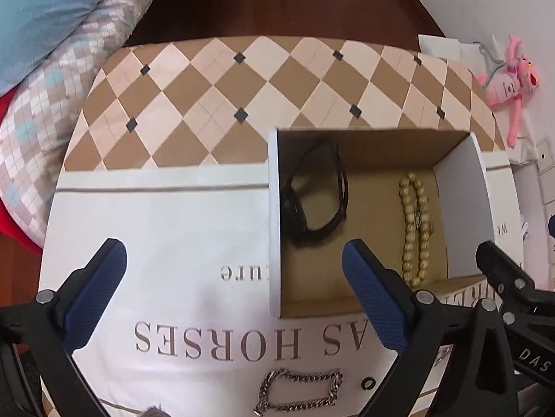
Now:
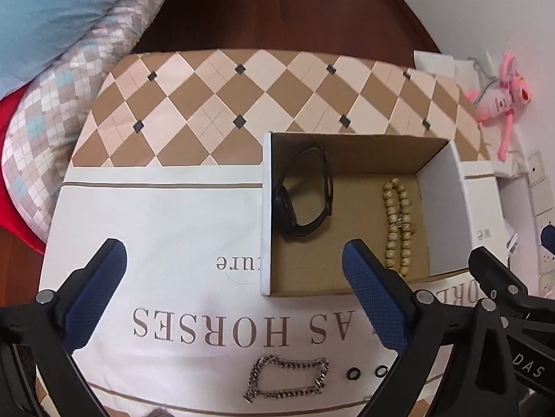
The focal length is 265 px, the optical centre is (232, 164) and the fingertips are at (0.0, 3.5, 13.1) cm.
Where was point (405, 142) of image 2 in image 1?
[423, 135]
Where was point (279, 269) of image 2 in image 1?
[288, 278]
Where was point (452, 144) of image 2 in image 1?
[473, 137]
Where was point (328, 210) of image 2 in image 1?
[342, 212]
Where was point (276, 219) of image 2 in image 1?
[286, 224]
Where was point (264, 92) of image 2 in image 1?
[266, 82]
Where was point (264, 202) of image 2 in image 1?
[272, 205]
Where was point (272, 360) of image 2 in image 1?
[283, 374]
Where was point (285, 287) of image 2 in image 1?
[295, 297]
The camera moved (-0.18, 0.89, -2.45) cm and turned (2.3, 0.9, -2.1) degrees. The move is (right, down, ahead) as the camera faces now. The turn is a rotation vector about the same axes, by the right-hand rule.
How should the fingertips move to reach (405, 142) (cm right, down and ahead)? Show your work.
Same point in image 1: (423, 135)
Lens distortion: too large to triangulate
Depth ~ 19.4 cm
Right of the camera ~ 15.1 cm
Down from the camera ~ -1.9 cm
From the fingertips = (right, down, depth) - fingertips = (15.1, -1.9, 19.4) - (0.0, 3.5, 13.1) = (15.1, -5.4, 6.3) cm
Would closing now pinch that exact spot? no
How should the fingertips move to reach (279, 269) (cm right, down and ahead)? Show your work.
Same point in image 1: (288, 278)
Lens distortion: too large to triangulate
Depth ~ 21.7 cm
Right of the camera ~ 4.1 cm
Down from the camera ~ 9.3 cm
From the fingertips = (right, down, depth) - fingertips = (4.1, 9.3, 21.7) - (0.0, 3.5, 13.1) = (4.1, 5.8, 8.6) cm
Would closing now pinch that exact spot? no
